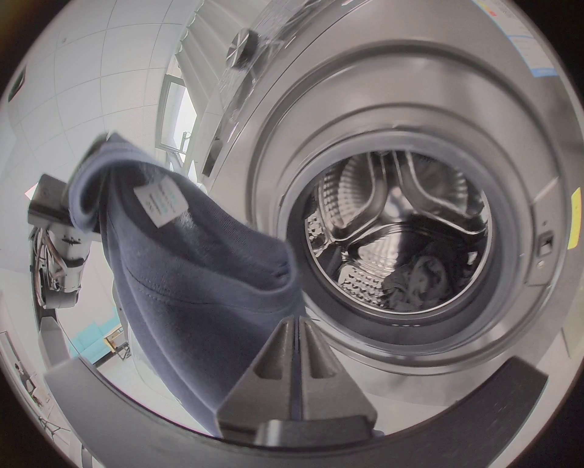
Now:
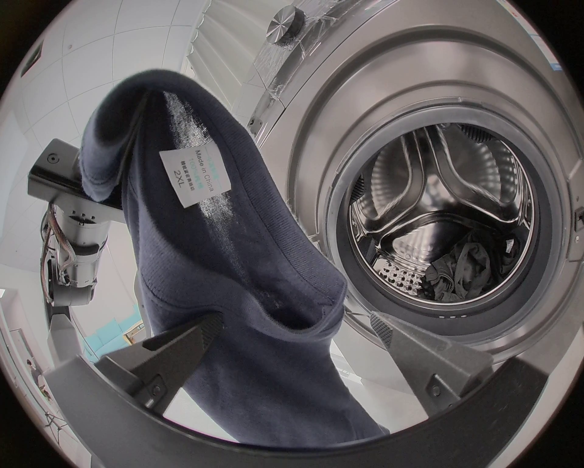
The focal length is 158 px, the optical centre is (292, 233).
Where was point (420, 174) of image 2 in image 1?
[384, 187]
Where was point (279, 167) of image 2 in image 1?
[239, 182]
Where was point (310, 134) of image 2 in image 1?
[262, 155]
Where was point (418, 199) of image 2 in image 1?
[381, 210]
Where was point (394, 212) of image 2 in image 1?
[359, 221]
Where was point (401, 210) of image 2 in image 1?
[366, 220]
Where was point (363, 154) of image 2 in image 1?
[303, 177]
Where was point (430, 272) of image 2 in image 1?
[388, 281]
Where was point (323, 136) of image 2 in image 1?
[273, 158]
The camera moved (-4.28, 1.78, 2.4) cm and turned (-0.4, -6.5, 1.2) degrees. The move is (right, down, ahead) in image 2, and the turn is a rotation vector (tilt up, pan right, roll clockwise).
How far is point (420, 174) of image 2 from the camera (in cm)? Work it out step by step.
In image 1: (384, 187)
Lens distortion: too large to triangulate
Estimated depth ≈ 30.3 cm
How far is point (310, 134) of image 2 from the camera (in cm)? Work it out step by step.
In image 1: (262, 155)
Lens distortion: too large to triangulate
Estimated depth ≈ 17.9 cm
